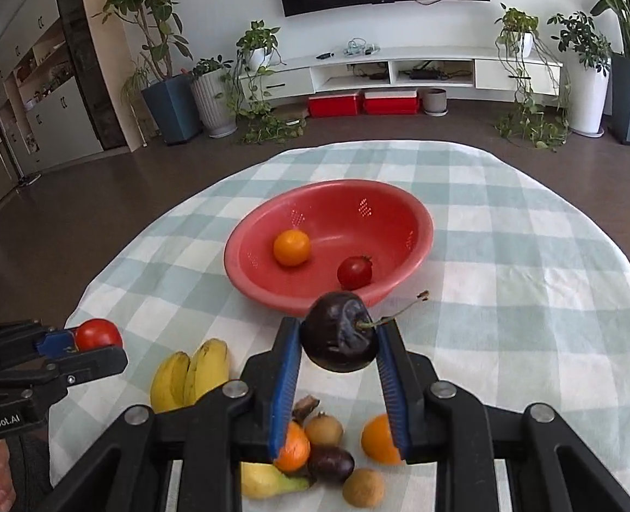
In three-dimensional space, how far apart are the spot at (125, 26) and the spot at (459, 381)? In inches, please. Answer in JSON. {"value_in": 137.8}
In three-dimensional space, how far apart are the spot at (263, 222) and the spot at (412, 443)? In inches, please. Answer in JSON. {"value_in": 12.4}
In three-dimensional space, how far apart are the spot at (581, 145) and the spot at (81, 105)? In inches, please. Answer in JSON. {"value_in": 166.2}
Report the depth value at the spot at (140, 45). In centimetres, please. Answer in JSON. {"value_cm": 228.0}
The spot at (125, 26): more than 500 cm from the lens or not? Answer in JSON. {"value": false}
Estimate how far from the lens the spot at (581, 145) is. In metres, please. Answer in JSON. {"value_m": 1.341}
